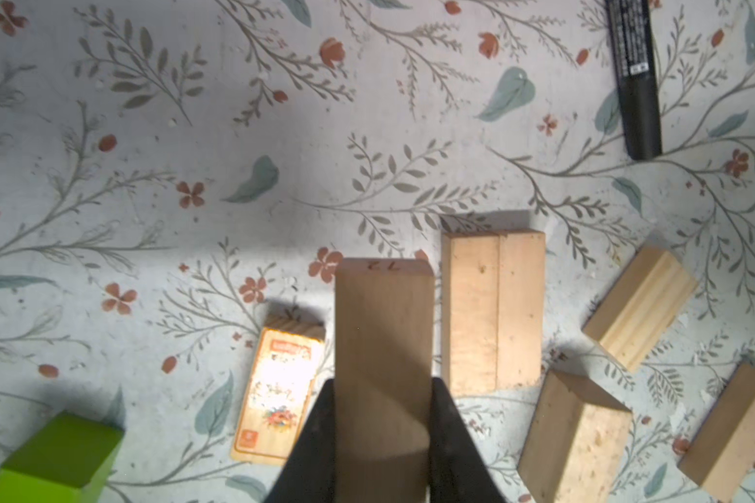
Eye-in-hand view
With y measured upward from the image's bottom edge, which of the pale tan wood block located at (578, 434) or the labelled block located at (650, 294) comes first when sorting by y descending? The labelled block
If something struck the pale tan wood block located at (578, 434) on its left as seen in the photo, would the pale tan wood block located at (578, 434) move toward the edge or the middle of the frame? The edge
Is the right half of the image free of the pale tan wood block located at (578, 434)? No
